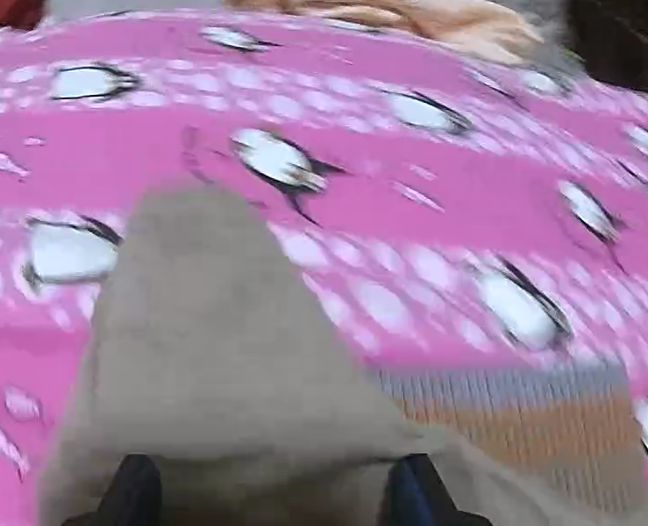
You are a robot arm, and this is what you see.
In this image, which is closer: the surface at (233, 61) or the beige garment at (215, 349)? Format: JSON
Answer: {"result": "beige garment at (215, 349)"}
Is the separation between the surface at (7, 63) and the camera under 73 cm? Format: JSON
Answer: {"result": true}
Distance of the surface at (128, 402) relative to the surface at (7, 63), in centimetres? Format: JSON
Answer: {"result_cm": 28.5}
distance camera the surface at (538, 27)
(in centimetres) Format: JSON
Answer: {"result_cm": 83.0}
